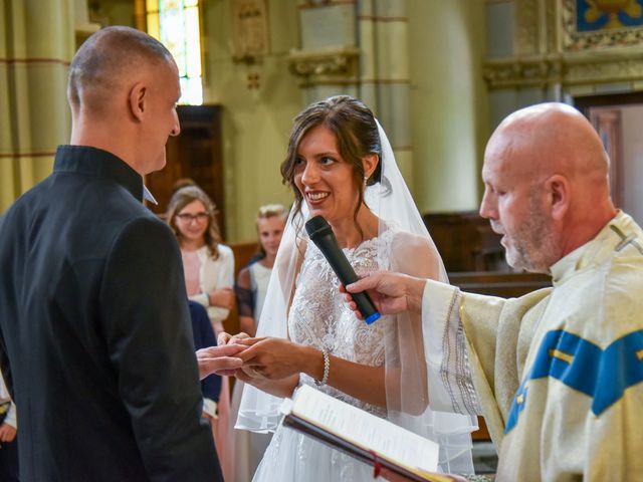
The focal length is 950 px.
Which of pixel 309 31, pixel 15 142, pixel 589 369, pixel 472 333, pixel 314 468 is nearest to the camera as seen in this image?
pixel 589 369

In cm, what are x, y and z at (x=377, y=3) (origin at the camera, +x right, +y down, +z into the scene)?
(54, -230, 920)

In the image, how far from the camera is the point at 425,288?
2.52 meters

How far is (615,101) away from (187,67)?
5051mm

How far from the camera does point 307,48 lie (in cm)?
921

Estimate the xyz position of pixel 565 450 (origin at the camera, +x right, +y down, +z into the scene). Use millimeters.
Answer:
(439, 377, 1714)

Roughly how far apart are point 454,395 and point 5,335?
1.16m

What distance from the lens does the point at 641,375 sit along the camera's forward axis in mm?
1678

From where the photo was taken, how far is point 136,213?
1.83 meters

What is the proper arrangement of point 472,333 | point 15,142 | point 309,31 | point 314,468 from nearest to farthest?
point 472,333, point 314,468, point 15,142, point 309,31

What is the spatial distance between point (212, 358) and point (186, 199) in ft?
12.2

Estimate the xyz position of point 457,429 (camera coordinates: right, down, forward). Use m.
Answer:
(0.42, 0.58, 2.94)

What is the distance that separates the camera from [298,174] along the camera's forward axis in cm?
292

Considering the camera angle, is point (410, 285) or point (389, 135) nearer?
point (410, 285)

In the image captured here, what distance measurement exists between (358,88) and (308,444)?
674 centimetres

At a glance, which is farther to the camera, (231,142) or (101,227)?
(231,142)

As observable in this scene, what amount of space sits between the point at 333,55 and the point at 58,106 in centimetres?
384

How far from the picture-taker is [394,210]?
3.13 m

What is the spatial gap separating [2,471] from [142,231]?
9.97 feet

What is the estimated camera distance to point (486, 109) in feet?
39.0

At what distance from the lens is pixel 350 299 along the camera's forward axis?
252 centimetres

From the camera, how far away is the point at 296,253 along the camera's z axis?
316cm

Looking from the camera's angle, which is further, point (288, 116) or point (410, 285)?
point (288, 116)
